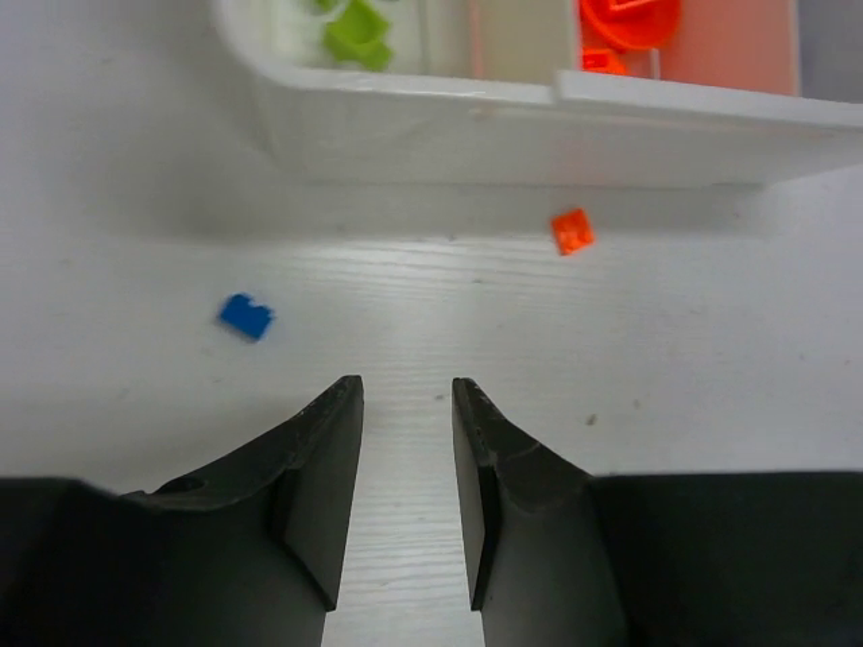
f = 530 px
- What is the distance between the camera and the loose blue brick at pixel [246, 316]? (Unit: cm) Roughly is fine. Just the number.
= 18
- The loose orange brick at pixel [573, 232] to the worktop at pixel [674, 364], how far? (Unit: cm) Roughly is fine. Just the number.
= 8
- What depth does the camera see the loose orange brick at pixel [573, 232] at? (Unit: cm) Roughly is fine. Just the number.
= 22
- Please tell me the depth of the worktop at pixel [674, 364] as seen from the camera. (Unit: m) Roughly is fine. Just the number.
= 0.24
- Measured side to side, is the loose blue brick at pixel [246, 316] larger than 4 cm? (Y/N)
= N
